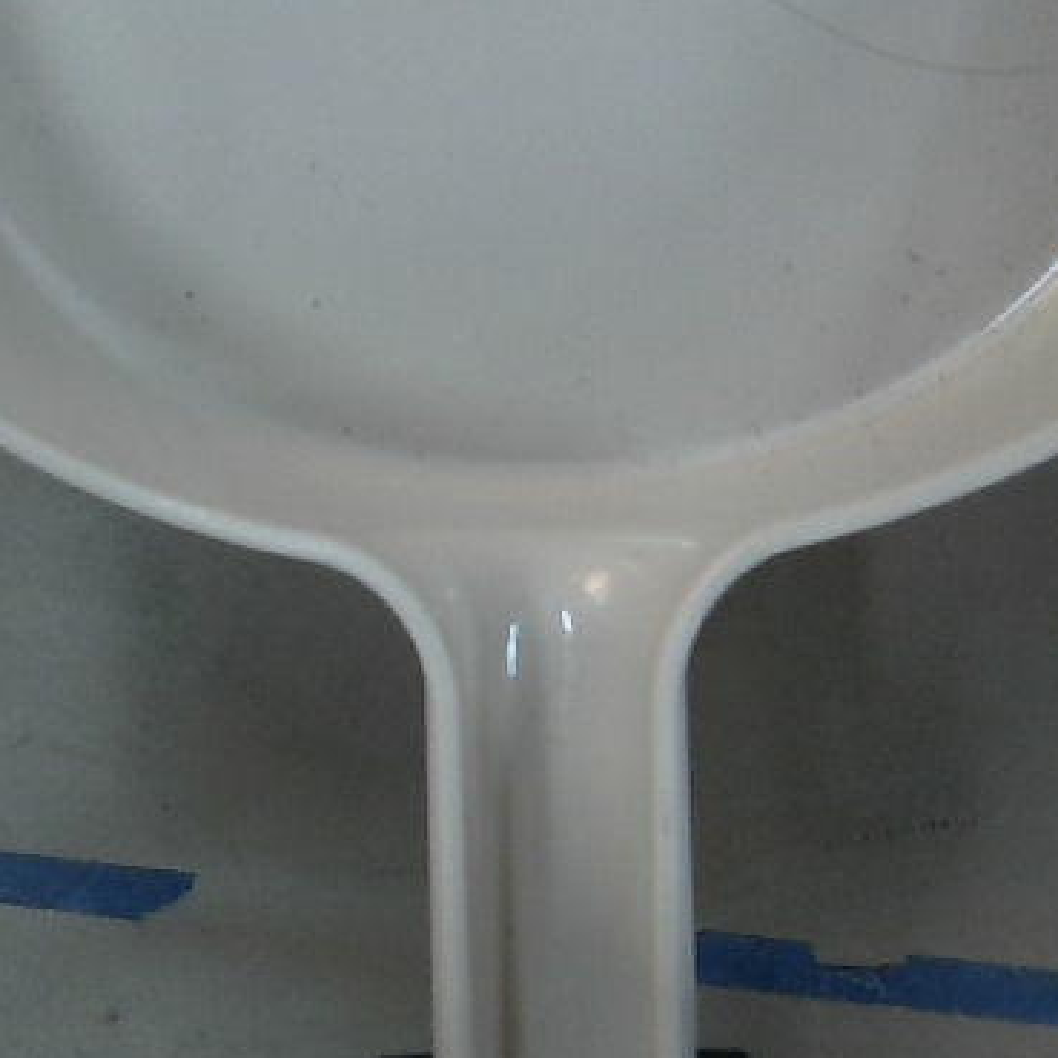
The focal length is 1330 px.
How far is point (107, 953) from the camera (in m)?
0.242
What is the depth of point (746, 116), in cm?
20.7
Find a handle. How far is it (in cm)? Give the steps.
Position in the image: (557, 655)
Edges: (433, 944), (688, 940)
Apparent span = sqrt((688 - 433)^2 + (944 - 940)^2) = 255 px
Actual span ≈ 2.9 cm
Distance = focal length * actual span / apparent span = 1330 * 2.9 / 255 = 15.1 cm
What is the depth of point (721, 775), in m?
0.230
